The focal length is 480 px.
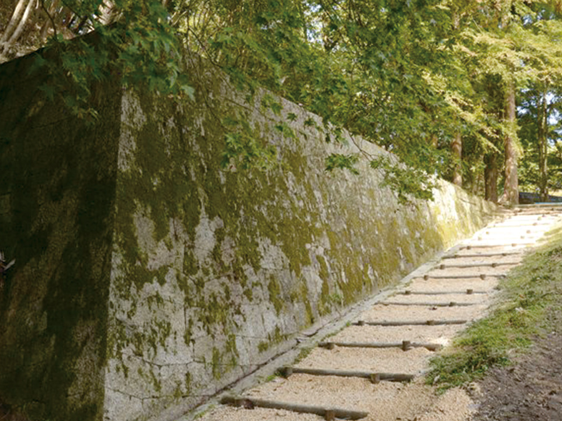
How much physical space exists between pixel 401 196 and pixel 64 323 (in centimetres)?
381

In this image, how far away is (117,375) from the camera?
3210 mm

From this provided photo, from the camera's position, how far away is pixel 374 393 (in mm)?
3834

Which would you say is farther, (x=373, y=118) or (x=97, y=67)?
(x=373, y=118)

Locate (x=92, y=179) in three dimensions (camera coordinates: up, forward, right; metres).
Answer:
(0.24, 3.71, -1.47)

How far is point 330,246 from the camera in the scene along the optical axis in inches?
248

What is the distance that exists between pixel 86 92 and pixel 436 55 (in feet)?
11.6

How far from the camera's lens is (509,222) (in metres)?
13.0

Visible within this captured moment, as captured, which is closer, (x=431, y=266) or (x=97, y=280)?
(x=97, y=280)

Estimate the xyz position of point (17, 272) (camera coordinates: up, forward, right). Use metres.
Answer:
(-0.51, 3.85, -2.14)

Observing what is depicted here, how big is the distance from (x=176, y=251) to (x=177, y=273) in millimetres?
189

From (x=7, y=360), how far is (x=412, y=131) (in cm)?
453

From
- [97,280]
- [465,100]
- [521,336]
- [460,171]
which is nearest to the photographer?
[97,280]

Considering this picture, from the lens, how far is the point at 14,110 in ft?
15.1

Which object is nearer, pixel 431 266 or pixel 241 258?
pixel 241 258

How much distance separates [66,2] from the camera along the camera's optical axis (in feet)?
8.84

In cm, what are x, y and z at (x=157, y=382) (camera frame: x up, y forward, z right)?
(-126, 350, -90)

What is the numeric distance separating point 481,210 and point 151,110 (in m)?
12.5

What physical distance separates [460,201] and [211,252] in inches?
390

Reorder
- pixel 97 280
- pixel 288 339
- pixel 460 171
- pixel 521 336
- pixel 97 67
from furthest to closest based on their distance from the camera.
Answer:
pixel 460 171
pixel 288 339
pixel 521 336
pixel 97 280
pixel 97 67

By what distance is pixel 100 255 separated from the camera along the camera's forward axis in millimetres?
3445

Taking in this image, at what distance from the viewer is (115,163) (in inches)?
143

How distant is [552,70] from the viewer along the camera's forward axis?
13377 mm
